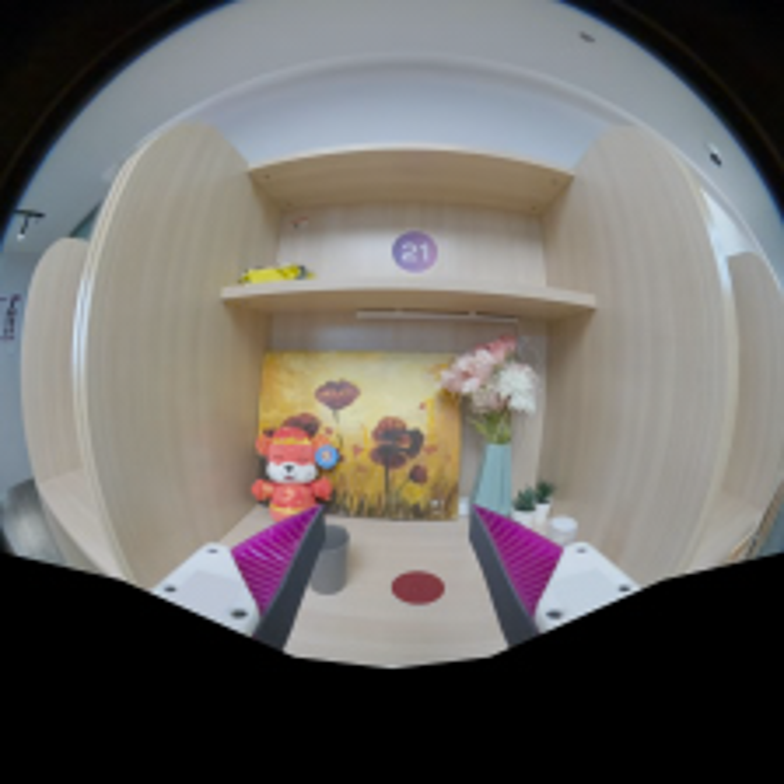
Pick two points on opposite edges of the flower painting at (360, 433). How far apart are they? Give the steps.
Actual size ~ 38.8 cm
Endpoints: (360, 355), (360, 516)
Size in the image = 516 - 355 = 161 px
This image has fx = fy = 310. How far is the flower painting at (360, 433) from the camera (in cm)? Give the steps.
Distance from the camera = focal length * actual size / size in the image = 310 * 38.8 / 161 = 74.7 cm
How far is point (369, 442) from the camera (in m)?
0.71
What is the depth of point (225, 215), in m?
0.48
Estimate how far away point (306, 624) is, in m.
0.33
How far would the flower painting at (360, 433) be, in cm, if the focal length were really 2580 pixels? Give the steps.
Distance from the camera = focal length * actual size / size in the image = 2580 * 38.8 / 161 = 621.8 cm
